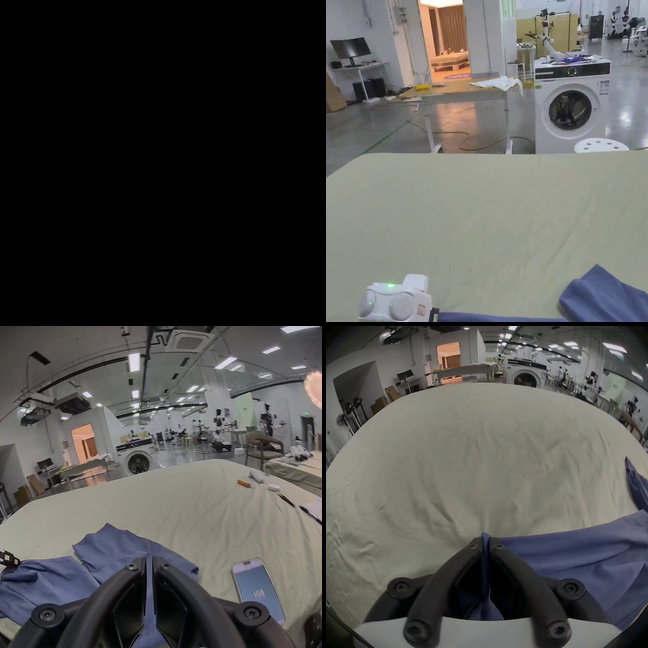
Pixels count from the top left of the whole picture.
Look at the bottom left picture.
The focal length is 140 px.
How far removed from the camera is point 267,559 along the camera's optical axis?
22.4cm

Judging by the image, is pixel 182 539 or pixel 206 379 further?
pixel 206 379

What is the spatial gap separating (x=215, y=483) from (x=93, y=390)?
982.7 centimetres

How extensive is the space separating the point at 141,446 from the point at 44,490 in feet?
16.517

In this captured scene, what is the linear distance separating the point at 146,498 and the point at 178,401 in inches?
364.52

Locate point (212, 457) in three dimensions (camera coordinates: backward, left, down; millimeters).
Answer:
(-4140, -1599, -932)

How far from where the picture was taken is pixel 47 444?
16.813 ft

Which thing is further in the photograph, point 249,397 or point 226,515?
point 249,397

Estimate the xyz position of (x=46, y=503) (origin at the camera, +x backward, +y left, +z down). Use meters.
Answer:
(-0.886, 0.930, 0.115)

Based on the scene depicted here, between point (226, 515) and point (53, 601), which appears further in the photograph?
point (226, 515)

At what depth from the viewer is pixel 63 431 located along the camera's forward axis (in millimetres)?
5619

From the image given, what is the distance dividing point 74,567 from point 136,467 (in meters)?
2.059

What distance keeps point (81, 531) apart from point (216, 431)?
17.411 ft

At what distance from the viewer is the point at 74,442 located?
19.716ft

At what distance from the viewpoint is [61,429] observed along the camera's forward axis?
17.739ft

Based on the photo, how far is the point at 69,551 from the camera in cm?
35.2

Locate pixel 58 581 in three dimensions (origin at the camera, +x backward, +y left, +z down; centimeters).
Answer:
(-24.1, 26.7, 24.5)

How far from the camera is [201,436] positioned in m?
7.968

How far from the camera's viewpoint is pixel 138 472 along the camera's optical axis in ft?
7.580

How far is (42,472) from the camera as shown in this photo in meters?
4.500

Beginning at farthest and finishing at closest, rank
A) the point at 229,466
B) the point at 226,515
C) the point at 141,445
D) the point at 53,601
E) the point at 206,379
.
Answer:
1. the point at 206,379
2. the point at 141,445
3. the point at 229,466
4. the point at 226,515
5. the point at 53,601

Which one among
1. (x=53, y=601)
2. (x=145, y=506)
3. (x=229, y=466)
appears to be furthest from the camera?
(x=229, y=466)

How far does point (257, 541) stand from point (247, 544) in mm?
31
